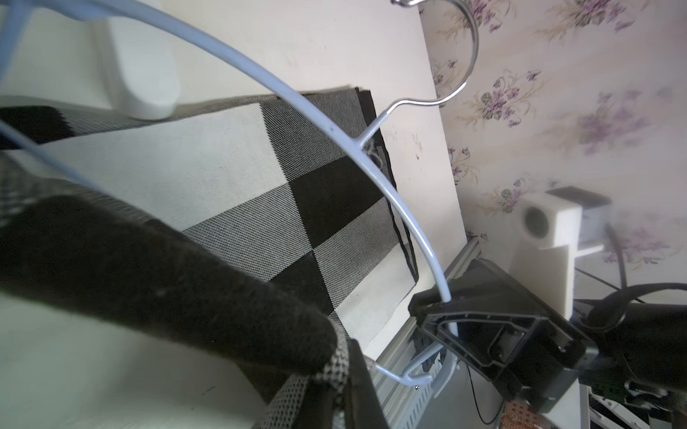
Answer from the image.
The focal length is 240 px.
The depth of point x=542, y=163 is 58.6 centimeters.
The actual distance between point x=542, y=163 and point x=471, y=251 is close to 25.6 centimeters.
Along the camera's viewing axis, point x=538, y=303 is 18.6 centimeters out.
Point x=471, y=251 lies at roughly 66.8 centimeters from the camera.
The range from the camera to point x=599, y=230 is 16.3 centimeters.
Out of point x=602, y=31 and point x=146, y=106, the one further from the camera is point x=602, y=31.
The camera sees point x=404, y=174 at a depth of 44.7 centimeters.
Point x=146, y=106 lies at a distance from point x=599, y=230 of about 30.3 centimeters.
